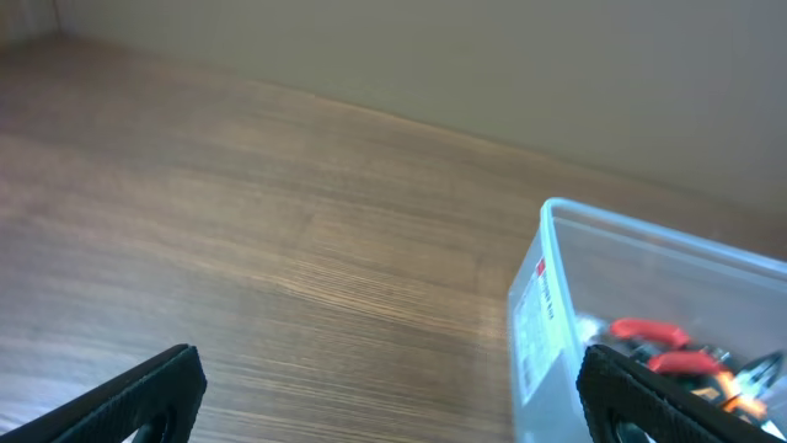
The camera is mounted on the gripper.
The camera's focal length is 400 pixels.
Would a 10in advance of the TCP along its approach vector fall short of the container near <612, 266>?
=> no
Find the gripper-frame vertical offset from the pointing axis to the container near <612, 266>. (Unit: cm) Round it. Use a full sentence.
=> For the arm to point straight at the container near <612, 266>, its up/down shift in the gripper frame is 10cm down.
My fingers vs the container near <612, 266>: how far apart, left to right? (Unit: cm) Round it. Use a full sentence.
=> With respect to the gripper tips, the lateral displacement of the container near <612, 266> is 18cm right.
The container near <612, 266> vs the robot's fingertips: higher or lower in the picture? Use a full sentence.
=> In the picture, the container near <612, 266> appears higher than the robot's fingertips.
